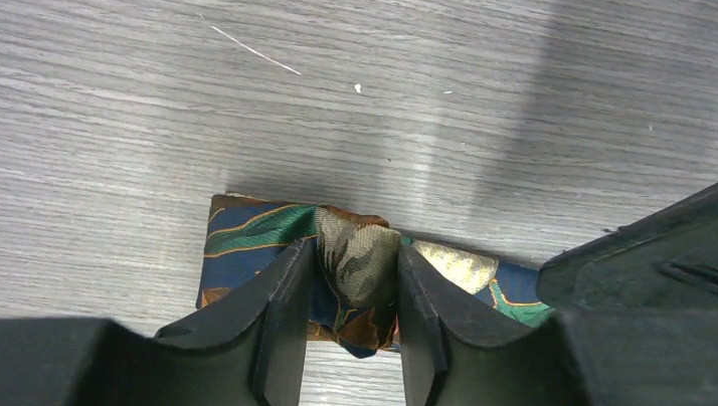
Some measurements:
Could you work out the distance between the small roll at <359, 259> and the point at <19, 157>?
I get 13.8 cm.
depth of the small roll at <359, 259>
Approximately 13.4 cm.
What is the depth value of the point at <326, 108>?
It's roughly 17.2 cm from the lens.
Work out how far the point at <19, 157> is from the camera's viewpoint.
Roughly 16.4 cm from the viewpoint.
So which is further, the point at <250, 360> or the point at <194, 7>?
the point at <194, 7>
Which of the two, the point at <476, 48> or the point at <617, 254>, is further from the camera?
I think the point at <476, 48>.
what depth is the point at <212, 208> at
Around 15.5 cm.
